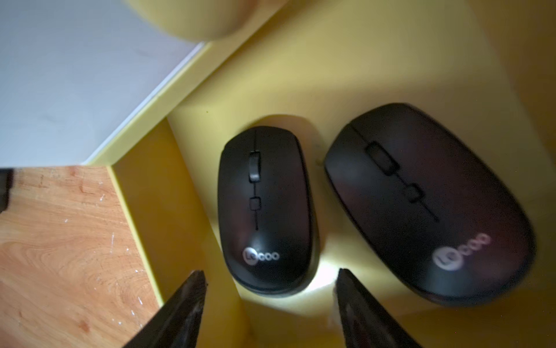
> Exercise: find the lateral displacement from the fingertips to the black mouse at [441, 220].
right: 0.069 meters
